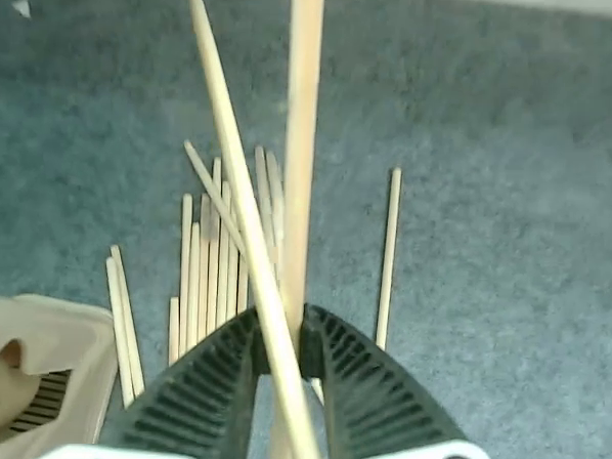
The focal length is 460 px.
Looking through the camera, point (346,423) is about 8.7cm away.
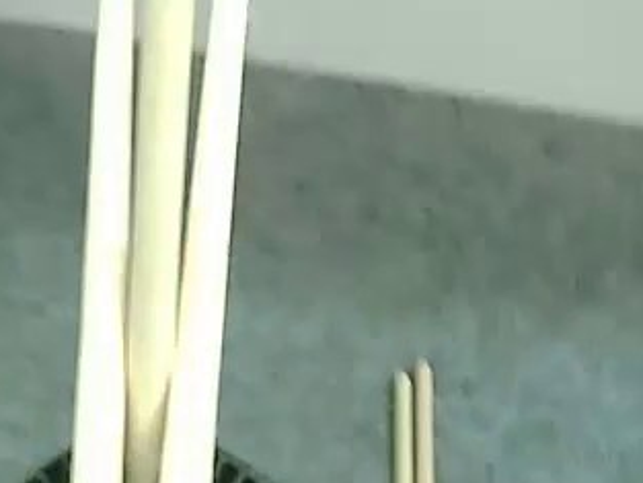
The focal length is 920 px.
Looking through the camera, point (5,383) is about 30.2cm away.
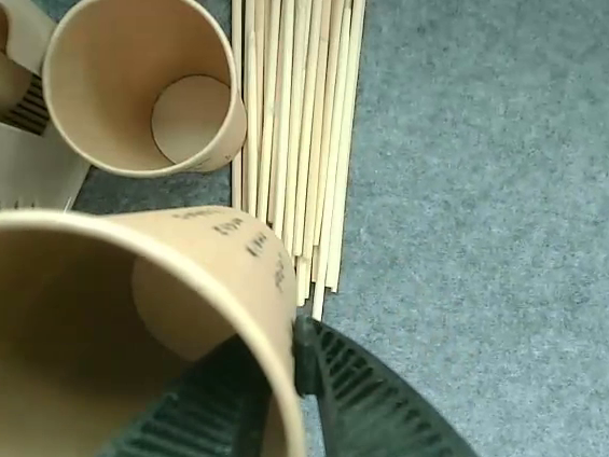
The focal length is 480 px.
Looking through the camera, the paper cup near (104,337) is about 15.9cm away.
